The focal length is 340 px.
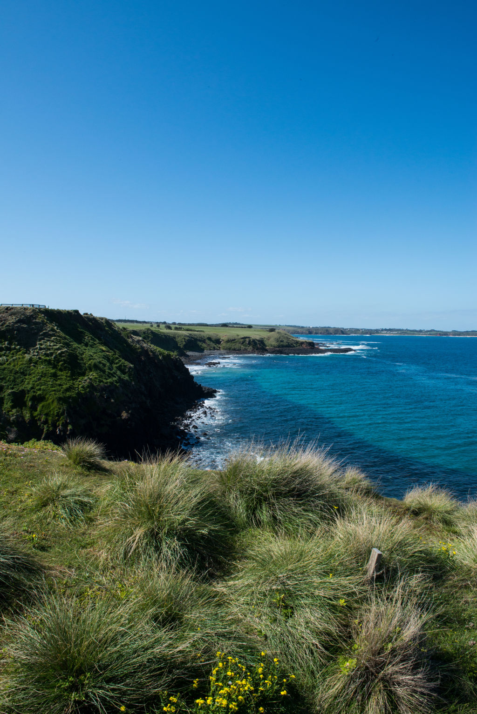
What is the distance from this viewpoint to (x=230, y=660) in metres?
3.63

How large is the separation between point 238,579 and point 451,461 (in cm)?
2378

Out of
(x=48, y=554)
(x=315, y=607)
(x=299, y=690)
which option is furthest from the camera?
(x=48, y=554)

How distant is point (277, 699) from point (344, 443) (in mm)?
24168

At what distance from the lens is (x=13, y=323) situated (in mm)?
25609

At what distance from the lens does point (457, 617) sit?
5.08 metres

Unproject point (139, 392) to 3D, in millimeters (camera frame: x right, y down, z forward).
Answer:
(-8668, 3085, 29562)

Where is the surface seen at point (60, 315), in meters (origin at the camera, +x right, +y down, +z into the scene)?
(-15.83, -3.73, 30.14)

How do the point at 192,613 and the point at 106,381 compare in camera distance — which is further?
the point at 106,381

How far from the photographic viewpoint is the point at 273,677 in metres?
3.67

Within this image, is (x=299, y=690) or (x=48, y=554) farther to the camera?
(x=48, y=554)

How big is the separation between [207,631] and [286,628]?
1.10m

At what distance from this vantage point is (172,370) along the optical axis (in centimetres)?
4162

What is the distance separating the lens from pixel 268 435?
1077 inches

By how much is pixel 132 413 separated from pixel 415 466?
2003cm

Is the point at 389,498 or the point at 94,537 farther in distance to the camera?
the point at 389,498

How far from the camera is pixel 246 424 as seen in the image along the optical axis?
31000mm

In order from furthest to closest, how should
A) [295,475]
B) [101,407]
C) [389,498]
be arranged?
1. [101,407]
2. [389,498]
3. [295,475]

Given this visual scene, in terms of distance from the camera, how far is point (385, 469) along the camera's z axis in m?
21.8

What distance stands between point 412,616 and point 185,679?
9.28ft

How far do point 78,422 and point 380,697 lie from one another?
66.6 ft

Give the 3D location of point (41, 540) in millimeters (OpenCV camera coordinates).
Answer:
(-3520, 3282, 6066)

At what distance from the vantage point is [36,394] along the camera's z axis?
20.3 m
